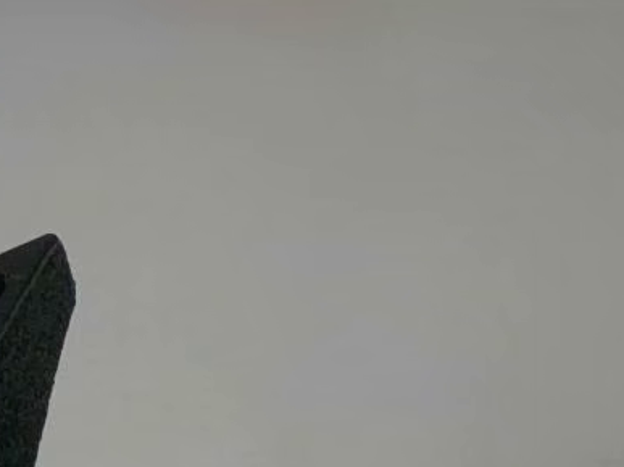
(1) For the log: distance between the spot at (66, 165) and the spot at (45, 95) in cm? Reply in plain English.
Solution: Looks like 4.6 cm.
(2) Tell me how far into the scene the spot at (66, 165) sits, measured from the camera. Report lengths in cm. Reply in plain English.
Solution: 36.8 cm.
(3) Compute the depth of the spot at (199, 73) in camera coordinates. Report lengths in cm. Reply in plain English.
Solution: It's roughly 40.3 cm from the lens.
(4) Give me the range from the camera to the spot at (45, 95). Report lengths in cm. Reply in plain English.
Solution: I'd estimate 40.2 cm.
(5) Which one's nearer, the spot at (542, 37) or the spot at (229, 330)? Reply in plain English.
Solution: The spot at (229, 330) is closest.
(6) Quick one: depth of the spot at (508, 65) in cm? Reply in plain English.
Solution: Approximately 39.2 cm.
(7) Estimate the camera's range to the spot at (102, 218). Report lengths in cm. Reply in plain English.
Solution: 34.6 cm or so.
